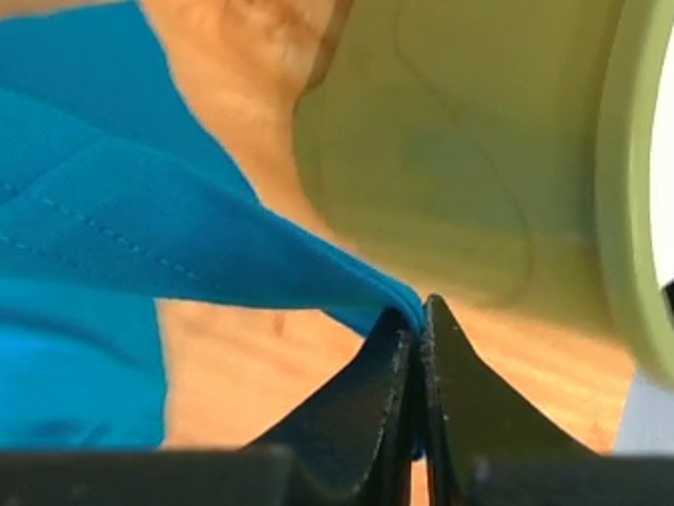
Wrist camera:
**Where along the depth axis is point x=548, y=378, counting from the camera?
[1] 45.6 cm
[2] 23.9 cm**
1

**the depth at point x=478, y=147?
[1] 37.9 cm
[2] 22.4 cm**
2

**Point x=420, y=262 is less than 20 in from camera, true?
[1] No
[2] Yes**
2

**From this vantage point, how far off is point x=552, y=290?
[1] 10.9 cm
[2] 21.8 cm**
2

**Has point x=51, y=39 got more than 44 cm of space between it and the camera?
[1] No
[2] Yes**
1

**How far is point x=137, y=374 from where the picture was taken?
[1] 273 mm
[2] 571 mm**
1

